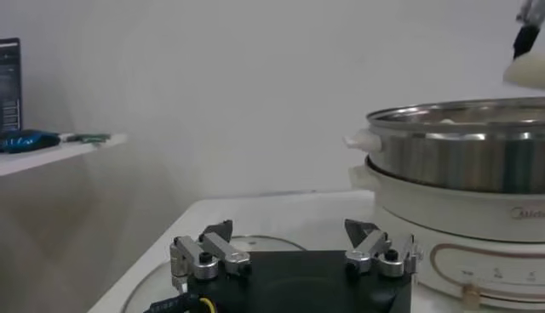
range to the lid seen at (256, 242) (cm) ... 51.9
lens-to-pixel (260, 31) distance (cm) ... 67.0
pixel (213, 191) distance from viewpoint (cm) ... 79.1
